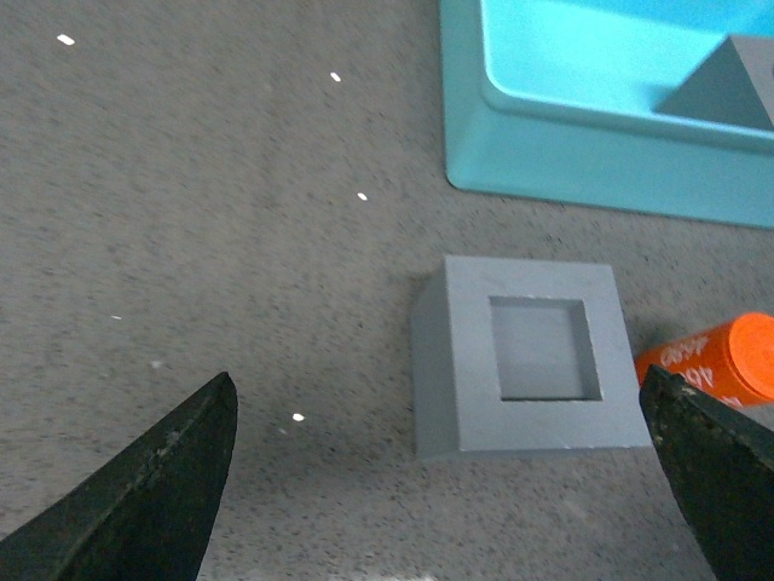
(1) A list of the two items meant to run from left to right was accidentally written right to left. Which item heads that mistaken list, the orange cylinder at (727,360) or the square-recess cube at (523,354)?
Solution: the orange cylinder
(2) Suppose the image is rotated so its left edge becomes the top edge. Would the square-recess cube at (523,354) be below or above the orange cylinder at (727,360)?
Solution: above
